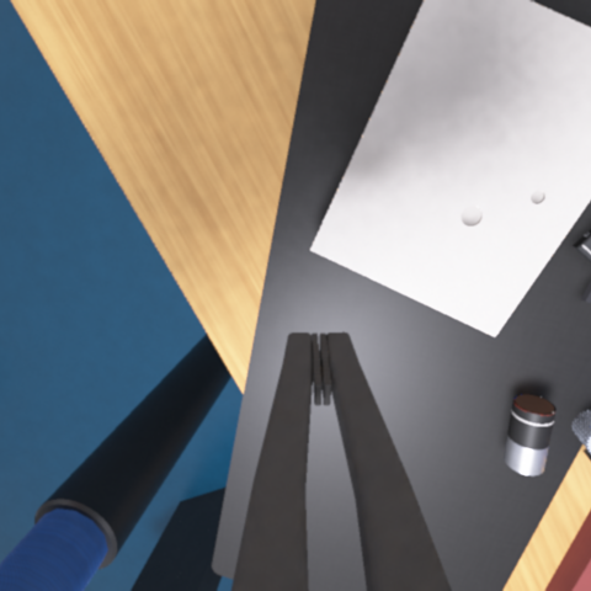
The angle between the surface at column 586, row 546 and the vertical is 0°.
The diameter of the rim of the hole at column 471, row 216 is 0.012 meters.
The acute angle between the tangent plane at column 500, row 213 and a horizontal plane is 0°.
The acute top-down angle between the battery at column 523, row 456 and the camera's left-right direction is 89°.
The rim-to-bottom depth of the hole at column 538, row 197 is 0.004 meters.
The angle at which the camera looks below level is 70°.
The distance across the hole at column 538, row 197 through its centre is 0.008 meters.
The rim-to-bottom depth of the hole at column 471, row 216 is 0.004 meters.
